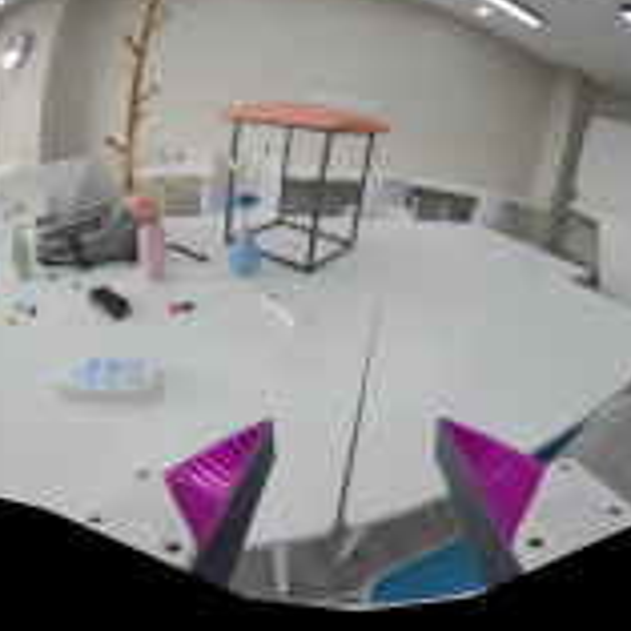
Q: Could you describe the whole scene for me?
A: A gripper with magenta ridged fingers reaches over white tables in a bright room that looks like a meeting room. On the tables are a few vases, a grey bag, a white power strip and a dark frame with an orange top. Behind them are chairs, a wooden coat stand, a clock on the wall and a whiteboard.
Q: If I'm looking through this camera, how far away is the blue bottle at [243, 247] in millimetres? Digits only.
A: 942
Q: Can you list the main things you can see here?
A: I can see white tables, vases with flowers, a grey bag, a white power strip, a dark frame with an orange top, a wooden coat stand, chairs, a wall clock and a whiteboard.
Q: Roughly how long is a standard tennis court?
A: A standard tennis court is about 23.8 metres (78 feet) long.
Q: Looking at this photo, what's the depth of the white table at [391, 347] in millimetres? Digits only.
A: 758
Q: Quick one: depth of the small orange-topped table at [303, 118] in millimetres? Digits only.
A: 793
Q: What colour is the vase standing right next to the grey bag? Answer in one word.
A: Pink
